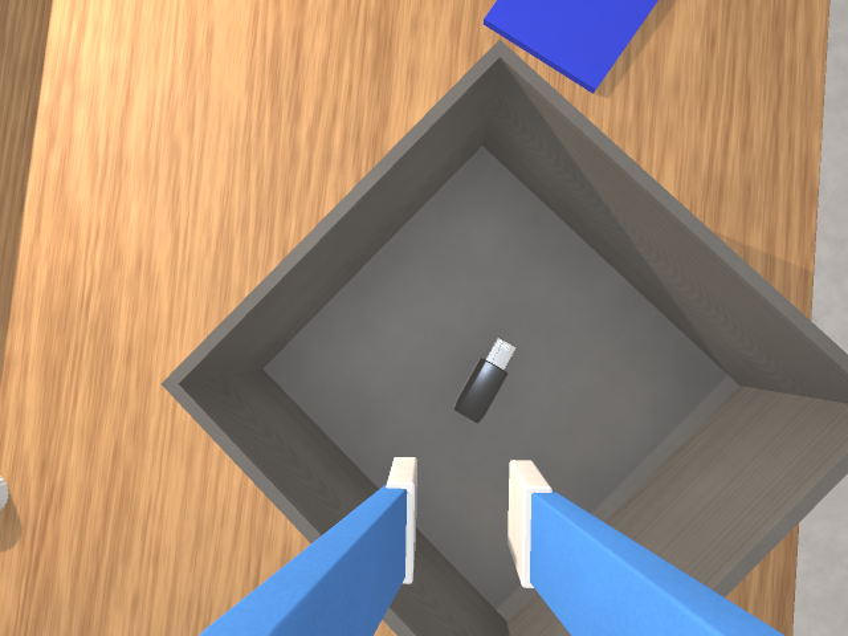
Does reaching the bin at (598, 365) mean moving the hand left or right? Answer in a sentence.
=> To line up with the bin, the gripper must shift right.
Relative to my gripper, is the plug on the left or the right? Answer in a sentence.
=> The lateral correction needed for the plug is to the right.
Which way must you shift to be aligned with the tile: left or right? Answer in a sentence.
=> With respect to the fingers, the tile is located on the right.
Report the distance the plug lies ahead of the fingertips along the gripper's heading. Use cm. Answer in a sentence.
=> In the pointing direction, the distance still to close between the jaws and the plug is 11.5 centimeters.
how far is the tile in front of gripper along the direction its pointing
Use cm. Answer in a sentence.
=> Counting only the direction the gripper points, the tile is ahead of the jaw tips by 13.5 centimeters.
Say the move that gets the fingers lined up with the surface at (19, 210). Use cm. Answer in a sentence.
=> Relative to where the gripper currently aims, the surface at (19, 210) lies 28.3 centimeters left and 12.6 centimeters up.
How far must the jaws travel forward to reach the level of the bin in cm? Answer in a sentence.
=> Along the gripper's pointing direction, the bin lies ahead of the fingertips by 12.8 centimeters.
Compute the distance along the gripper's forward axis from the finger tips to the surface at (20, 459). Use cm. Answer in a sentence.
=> The fingertips would draw level with the surface at (20, 459) after a forward move of 13.9 centimeters.
